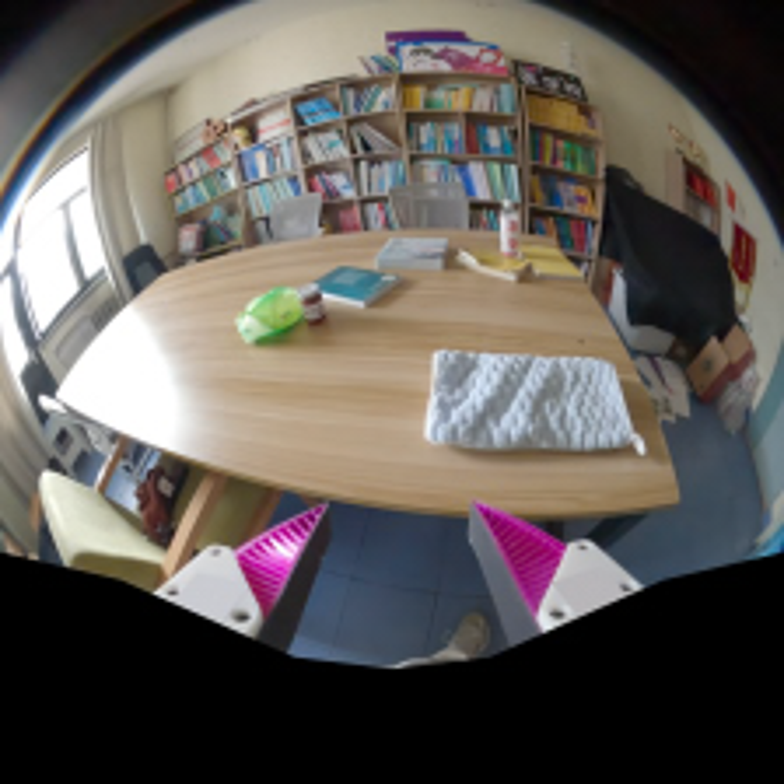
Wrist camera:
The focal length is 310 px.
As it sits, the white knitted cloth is 1.8 inches tall.
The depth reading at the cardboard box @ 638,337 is 59.2 inches.
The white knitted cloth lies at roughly 17.7 inches from the camera.
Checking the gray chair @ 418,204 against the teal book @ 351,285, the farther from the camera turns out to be the gray chair.
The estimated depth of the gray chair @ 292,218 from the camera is 81.4 inches.
